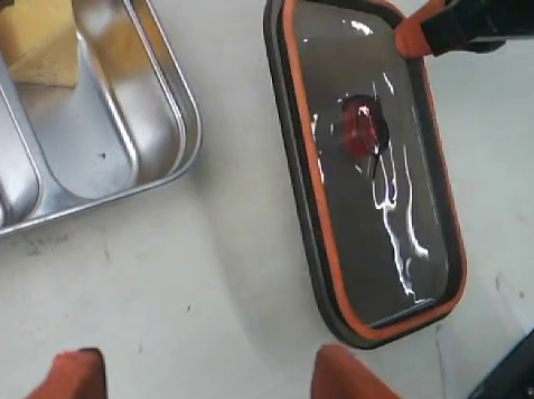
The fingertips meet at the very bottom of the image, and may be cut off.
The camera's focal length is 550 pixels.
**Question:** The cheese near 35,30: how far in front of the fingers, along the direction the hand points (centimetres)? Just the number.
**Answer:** 19.8

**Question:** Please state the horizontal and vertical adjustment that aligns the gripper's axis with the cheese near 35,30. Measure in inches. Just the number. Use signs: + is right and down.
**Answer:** -3.4, -2.9

